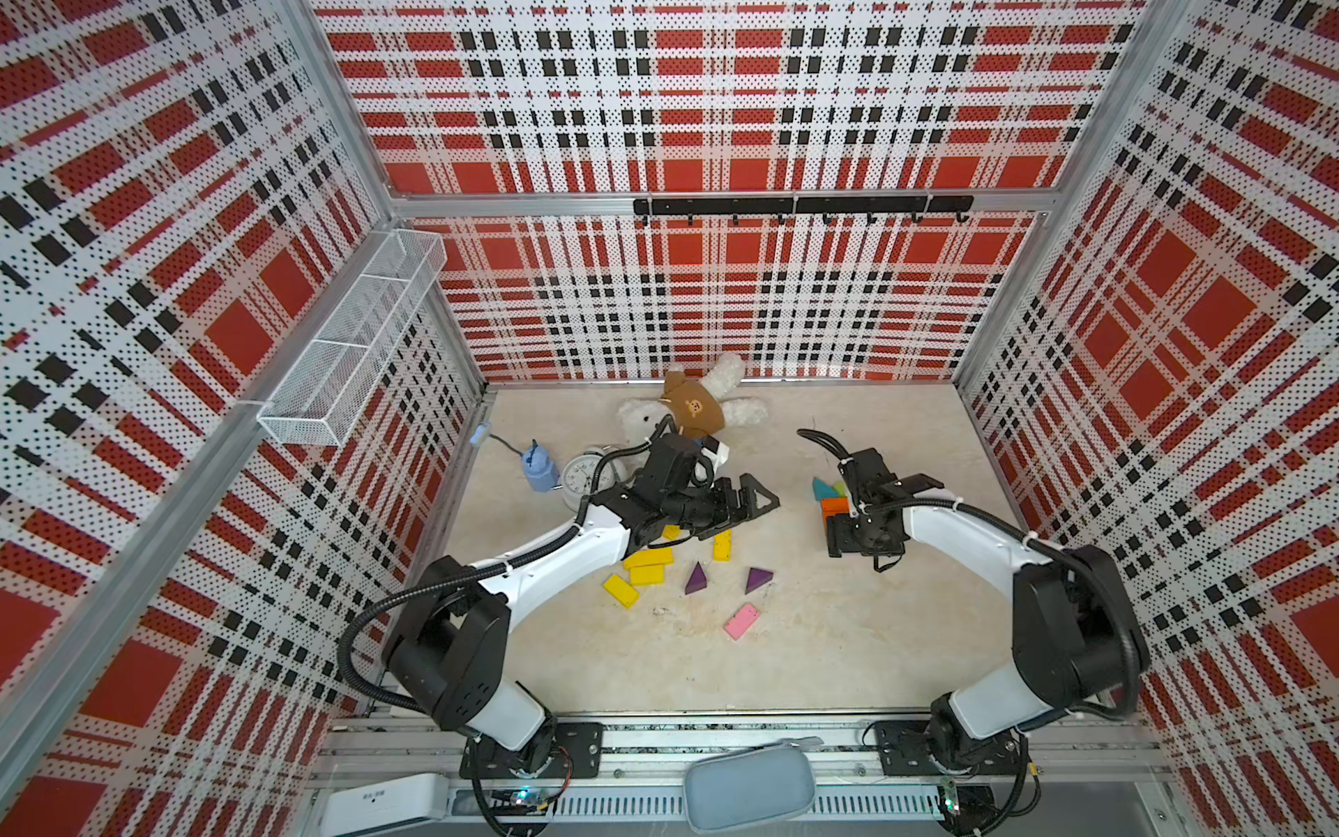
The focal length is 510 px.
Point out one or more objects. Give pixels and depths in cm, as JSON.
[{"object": "orange block", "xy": [828, 504], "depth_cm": 101.4}, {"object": "teal triangle block", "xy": [819, 487], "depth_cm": 105.1}, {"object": "blue cable connector", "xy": [538, 466], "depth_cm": 98.6}, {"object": "yellow upright long block", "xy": [723, 542], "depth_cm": 95.8}, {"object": "white wire mesh basket", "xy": [320, 403], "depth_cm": 69.3}, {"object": "yellow small block", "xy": [622, 591], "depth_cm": 90.6}]
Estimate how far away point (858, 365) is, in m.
1.264
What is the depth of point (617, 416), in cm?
108.9
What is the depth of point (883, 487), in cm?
67.2
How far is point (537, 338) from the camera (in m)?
1.182
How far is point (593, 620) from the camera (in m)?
0.887
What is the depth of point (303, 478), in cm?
72.8
